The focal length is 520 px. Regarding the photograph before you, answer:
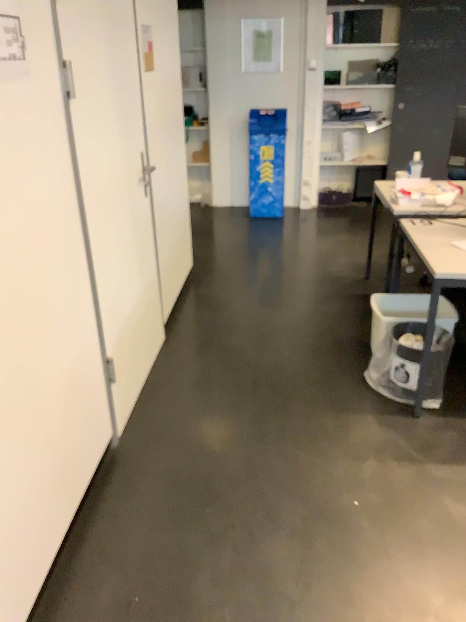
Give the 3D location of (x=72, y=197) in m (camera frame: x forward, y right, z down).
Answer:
(1.84, -0.56, -0.38)

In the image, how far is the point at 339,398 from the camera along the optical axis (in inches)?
103

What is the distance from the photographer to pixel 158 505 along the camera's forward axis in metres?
2.02

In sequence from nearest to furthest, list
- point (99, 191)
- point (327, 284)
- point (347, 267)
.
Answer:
1. point (99, 191)
2. point (327, 284)
3. point (347, 267)

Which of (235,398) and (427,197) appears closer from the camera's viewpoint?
(235,398)

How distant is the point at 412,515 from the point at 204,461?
851 millimetres

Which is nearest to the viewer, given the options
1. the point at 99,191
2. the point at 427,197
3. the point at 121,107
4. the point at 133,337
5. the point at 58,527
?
the point at 58,527

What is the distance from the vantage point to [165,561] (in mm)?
1789

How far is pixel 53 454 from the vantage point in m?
1.72

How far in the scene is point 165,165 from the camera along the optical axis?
3363 mm

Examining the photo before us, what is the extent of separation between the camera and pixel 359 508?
6.49 feet

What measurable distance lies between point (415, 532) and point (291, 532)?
440 millimetres

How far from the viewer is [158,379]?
9.30ft

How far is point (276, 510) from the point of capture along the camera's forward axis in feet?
6.50

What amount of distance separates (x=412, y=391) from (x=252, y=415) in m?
0.78

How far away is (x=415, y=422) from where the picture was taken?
7.96 feet

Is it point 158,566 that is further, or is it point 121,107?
point 121,107

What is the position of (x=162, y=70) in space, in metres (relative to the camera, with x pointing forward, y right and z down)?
(3.26, -0.43, -1.45)

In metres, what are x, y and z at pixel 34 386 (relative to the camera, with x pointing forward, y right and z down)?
(1.57, -0.59, 0.25)

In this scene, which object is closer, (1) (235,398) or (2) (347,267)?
(1) (235,398)

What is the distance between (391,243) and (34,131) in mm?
2124

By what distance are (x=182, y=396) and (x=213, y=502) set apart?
29.5 inches

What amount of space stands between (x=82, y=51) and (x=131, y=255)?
3.10 ft
